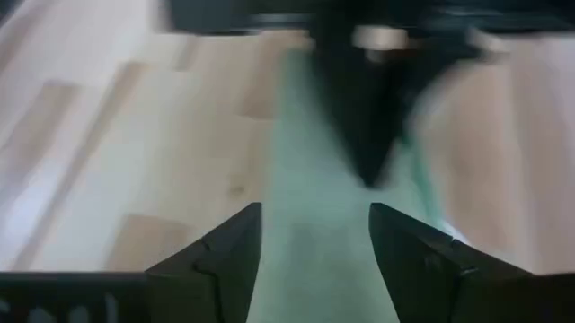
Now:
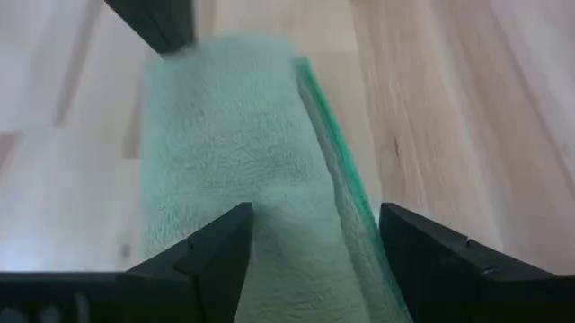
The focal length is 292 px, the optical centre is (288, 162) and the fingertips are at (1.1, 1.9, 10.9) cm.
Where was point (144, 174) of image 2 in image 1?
[262, 134]
